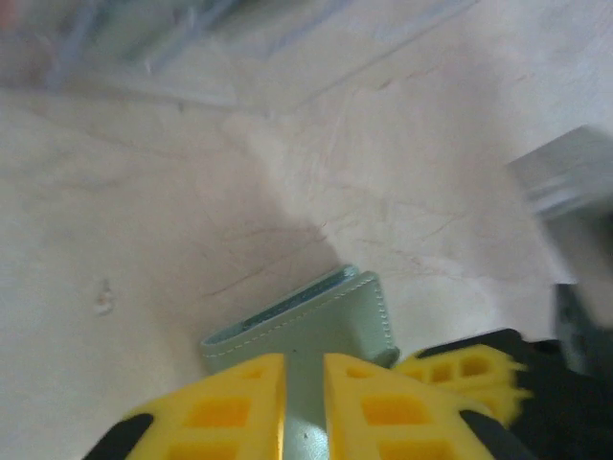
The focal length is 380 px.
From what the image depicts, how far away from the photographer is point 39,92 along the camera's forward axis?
111mm

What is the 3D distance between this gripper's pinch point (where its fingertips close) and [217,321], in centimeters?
5.5

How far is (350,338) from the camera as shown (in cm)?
14.8

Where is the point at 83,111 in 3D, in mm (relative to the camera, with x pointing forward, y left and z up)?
(117, 68, 38)

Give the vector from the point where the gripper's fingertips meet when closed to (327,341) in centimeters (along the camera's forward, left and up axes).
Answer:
(5.0, -0.9, -0.7)

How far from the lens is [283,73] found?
0.158 m

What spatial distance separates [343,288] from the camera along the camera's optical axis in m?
0.150

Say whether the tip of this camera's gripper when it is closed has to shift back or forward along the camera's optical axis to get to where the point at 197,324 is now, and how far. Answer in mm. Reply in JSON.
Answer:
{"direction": "forward", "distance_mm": 41}

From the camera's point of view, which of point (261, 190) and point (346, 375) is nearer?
point (346, 375)

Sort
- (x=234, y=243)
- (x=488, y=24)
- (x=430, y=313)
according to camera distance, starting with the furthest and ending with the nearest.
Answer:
(x=488, y=24) → (x=430, y=313) → (x=234, y=243)

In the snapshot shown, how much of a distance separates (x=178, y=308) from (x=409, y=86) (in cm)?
16.1

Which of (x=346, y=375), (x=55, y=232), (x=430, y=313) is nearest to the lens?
(x=346, y=375)

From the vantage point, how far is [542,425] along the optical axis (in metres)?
0.096

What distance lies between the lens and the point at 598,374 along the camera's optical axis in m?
0.103

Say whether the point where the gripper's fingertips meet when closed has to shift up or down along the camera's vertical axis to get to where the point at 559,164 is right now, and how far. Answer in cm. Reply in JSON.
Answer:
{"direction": "up", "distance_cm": 5.1}

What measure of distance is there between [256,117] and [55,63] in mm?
68

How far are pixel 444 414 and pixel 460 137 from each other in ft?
0.646

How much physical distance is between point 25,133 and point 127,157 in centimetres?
2.8

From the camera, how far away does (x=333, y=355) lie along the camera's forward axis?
8.7cm

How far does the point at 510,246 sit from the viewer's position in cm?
24.8

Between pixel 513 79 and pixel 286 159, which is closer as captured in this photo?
pixel 286 159

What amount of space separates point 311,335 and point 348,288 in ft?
0.080

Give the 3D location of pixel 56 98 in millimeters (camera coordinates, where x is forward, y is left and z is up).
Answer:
(113, 74, 40)

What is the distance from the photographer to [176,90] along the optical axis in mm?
133

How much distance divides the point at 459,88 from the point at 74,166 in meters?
0.209

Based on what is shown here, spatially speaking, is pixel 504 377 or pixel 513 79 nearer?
pixel 504 377

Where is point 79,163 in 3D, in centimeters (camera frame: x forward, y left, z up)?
(11.6, 6.9, 2.1)
